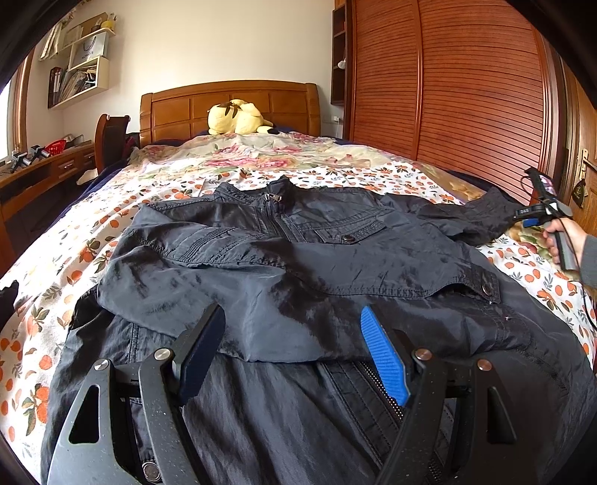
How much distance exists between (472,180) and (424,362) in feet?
2.669

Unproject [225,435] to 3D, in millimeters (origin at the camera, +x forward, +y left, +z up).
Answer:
(93, 38, -104)

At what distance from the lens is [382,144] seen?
119.3cm

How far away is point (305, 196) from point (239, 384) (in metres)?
0.385

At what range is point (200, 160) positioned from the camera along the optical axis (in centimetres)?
91.0

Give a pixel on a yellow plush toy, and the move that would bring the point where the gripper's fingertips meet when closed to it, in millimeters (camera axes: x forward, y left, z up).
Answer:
(238, 117), offset (1181, 358, 911)

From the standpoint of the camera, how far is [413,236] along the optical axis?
0.965 feet

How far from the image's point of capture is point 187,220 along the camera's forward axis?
0.337m

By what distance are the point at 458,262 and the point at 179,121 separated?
1793 mm

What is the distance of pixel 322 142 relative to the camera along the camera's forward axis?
4.416 ft

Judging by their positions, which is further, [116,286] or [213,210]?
[213,210]

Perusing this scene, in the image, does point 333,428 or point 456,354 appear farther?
point 456,354

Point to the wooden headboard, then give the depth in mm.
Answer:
[222,97], 1381 mm

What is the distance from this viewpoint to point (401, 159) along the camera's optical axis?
74.2cm

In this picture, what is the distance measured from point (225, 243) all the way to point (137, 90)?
1908 mm

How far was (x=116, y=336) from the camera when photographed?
144 millimetres

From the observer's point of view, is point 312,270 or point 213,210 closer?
point 312,270

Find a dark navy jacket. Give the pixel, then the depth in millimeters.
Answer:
(298,261), 263 millimeters

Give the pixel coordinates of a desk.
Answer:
(44, 171)

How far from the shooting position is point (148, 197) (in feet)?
1.433

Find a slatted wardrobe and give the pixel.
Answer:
[466, 93]

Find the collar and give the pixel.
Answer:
(275,190)

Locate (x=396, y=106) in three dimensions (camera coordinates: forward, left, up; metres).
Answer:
(0.984, -0.567, 0.786)
